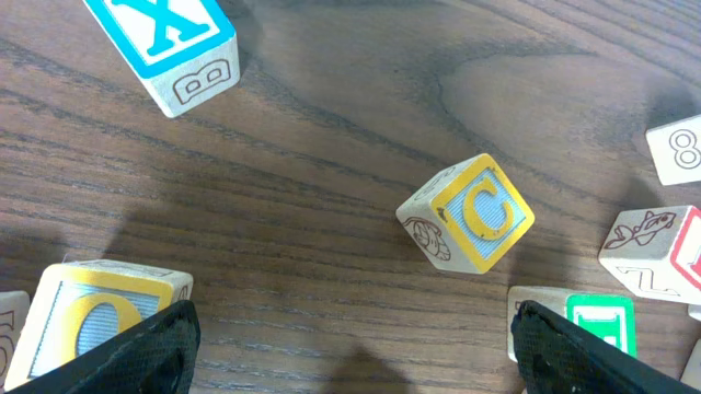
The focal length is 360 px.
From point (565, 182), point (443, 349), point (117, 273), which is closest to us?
point (117, 273)

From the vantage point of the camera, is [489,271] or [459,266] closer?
[459,266]

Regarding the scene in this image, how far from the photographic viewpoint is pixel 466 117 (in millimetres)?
155

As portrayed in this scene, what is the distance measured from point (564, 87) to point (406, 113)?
3.43 inches

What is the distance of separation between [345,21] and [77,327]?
137mm

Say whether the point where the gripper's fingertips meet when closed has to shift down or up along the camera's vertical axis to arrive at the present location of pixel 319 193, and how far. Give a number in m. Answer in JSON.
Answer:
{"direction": "up", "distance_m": 0.035}

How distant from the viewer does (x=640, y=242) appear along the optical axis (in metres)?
0.150

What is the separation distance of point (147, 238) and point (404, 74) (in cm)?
11.6

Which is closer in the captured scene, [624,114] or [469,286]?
[469,286]

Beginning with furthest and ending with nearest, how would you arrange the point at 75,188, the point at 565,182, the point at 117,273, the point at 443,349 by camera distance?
the point at 565,182, the point at 443,349, the point at 75,188, the point at 117,273

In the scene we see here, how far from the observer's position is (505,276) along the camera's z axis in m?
0.150

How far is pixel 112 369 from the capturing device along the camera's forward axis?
0.207 ft

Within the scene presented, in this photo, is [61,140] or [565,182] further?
[565,182]

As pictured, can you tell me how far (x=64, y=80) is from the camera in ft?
0.383

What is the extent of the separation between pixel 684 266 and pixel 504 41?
0.120 metres

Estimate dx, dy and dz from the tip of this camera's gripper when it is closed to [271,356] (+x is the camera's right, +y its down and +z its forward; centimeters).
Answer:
(-2.7, 2.1, 2.7)

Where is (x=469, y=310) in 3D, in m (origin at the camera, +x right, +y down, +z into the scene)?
(0.047, 0.045, 0.143)

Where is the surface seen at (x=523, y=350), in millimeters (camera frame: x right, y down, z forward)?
(44, 40, 92)

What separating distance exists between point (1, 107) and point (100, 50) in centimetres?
3.4

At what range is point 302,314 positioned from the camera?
0.127 metres

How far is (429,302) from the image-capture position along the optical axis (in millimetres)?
139

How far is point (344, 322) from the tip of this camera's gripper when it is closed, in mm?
37

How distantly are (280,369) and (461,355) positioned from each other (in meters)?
0.070

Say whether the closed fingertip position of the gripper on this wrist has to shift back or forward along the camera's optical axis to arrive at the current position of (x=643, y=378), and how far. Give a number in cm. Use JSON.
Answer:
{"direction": "back", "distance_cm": 3.7}

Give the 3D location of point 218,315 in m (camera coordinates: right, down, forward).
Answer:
(-0.045, 0.040, 0.119)

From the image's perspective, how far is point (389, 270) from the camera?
5.38 inches

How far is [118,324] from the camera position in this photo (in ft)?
0.281
